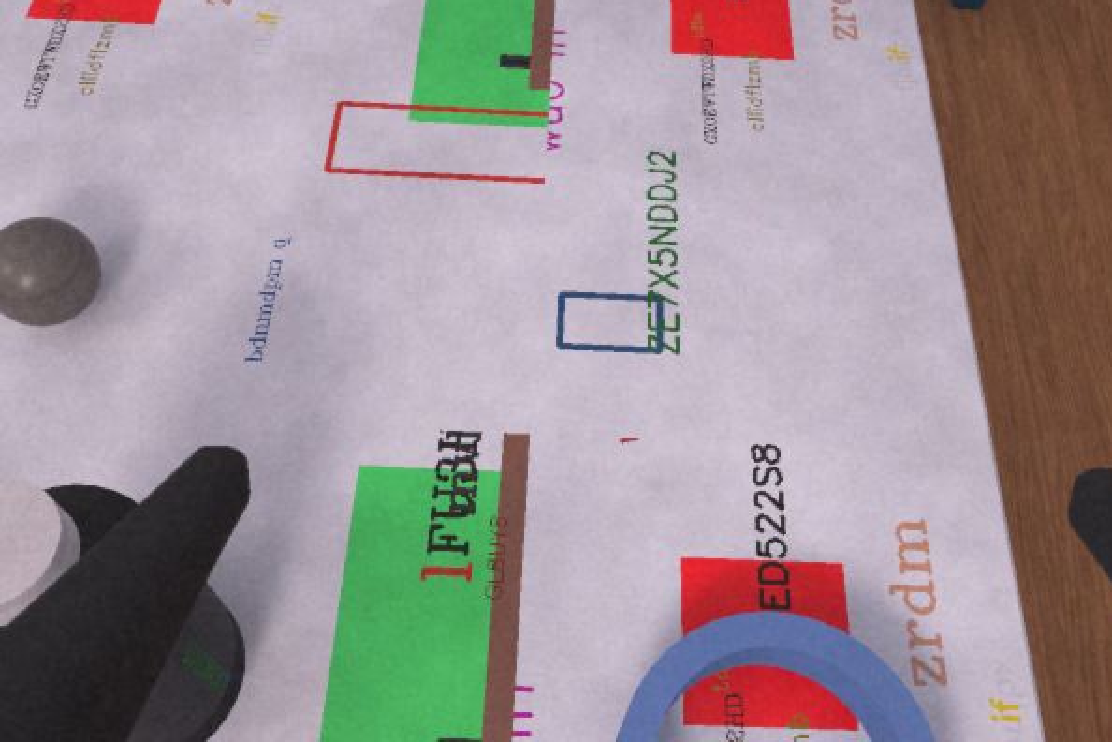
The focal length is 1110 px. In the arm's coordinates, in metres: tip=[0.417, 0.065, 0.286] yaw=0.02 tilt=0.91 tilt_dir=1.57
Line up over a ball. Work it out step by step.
Ball: at (45, 272)
Where the gripper would land if lowered straight down: below the image
Error right in the image ~ -0.189 m
Error up in the image ~ 0.160 m
Image right, in the arm's axes = (cos(yaw), sin(yaw)) = (cos(0.02), sin(0.02)) = (1.000, 0.020)
Image up, in the arm's axes = (-sin(yaw), cos(yaw)) = (-0.020, 1.000)
Move = error right * image right + error up * image up = -0.189 * (1.000, 0.020) + 0.160 * (-0.020, 1.000) = (-0.192, 0.156) m
Goal = tip + move = (0.417, 0.065) + (-0.192, 0.156) = (0.225, 0.221) m
Distance to move = sqrt((-0.192)**2 + 0.156**2) = 0.247 m
Lined up before the move (within 0.02 m)? 0.247 >= 0.02, so no
